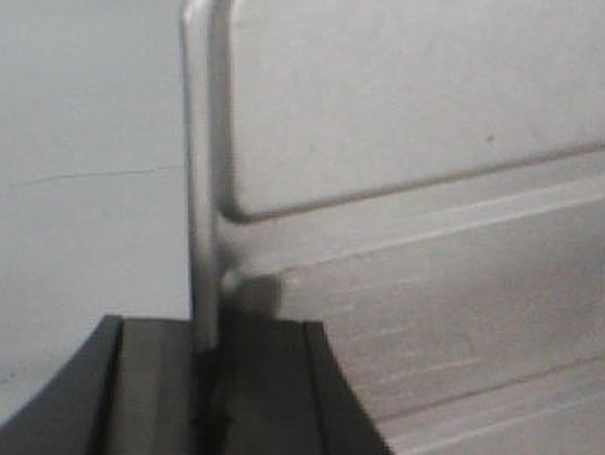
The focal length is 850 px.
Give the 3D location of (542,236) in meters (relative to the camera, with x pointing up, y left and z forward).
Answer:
(-0.002, -0.042, 0.158)

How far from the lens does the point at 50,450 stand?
79 mm

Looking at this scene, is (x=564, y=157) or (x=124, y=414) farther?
(x=564, y=157)

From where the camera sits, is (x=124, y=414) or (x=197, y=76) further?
(x=197, y=76)

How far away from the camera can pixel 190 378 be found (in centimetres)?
10.2

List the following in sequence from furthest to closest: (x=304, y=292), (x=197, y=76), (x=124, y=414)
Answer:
(x=304, y=292)
(x=197, y=76)
(x=124, y=414)

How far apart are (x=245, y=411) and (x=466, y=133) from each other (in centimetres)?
6.8

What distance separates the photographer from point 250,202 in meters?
0.13

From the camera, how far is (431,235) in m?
0.15

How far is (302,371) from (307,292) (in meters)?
0.04

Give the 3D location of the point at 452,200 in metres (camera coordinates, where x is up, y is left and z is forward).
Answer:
(0.005, -0.025, 0.148)

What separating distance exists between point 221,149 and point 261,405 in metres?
0.04

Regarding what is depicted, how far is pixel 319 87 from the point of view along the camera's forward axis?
0.420 ft

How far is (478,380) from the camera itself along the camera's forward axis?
0.556ft

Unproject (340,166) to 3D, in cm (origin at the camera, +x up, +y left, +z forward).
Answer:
(1.0, -0.6, 13.5)

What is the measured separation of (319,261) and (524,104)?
42 millimetres

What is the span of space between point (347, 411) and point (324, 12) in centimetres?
5.8

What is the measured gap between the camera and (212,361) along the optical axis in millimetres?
107

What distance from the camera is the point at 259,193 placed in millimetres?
132

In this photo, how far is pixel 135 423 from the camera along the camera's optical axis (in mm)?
92

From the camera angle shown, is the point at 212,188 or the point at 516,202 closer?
the point at 212,188

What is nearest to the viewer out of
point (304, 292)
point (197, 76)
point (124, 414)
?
point (124, 414)
